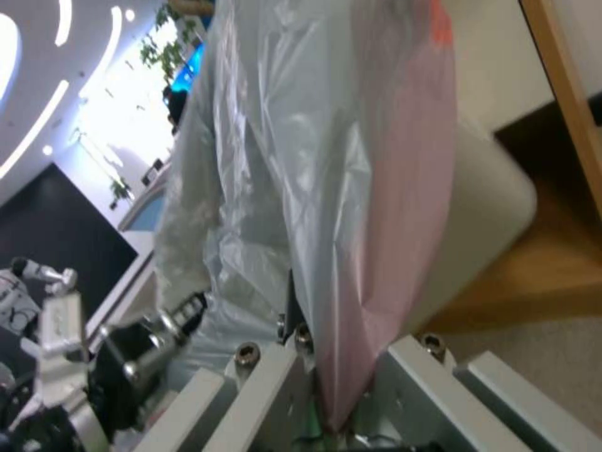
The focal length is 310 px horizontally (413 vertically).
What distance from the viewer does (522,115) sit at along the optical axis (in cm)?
33.7

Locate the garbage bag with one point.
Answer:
[350,189]

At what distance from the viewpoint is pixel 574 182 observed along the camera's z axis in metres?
0.497

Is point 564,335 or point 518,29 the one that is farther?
point 564,335

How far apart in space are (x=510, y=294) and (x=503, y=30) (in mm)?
315

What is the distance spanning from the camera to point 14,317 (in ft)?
6.709

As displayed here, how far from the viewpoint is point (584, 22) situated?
54.1cm

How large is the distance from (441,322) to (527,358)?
0.140m

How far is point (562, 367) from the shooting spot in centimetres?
43.2

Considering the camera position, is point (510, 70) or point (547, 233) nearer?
point (510, 70)

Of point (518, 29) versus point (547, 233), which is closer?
point (518, 29)

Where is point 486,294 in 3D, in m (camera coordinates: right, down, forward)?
(0.308, 0.084, 0.506)

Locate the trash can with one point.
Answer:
[482, 207]

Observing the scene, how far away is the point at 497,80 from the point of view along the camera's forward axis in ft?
1.074

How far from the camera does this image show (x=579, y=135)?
327 mm

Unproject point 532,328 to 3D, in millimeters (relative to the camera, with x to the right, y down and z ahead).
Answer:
(370, 121, 483)

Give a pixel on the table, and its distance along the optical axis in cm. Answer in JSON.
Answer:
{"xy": [565, 93], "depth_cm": 31.2}

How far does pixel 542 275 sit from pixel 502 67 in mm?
272

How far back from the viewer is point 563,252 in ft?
1.475

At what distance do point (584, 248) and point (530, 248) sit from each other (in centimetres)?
6.6
